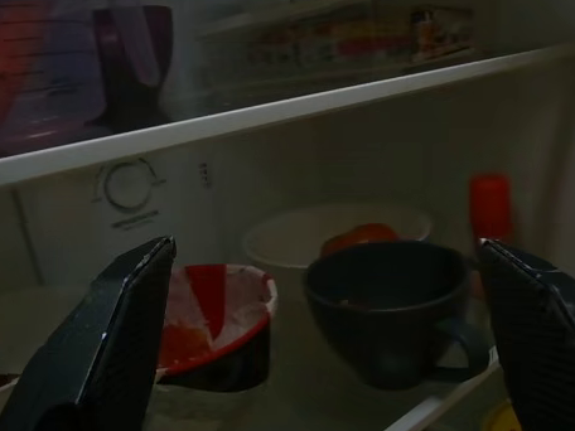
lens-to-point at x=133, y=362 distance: 7.9 centimetres
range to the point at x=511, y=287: 9.0 centimetres
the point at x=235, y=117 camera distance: 17.6 centimetres
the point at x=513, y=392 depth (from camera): 9.0 centimetres
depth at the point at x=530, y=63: 27.5 centimetres
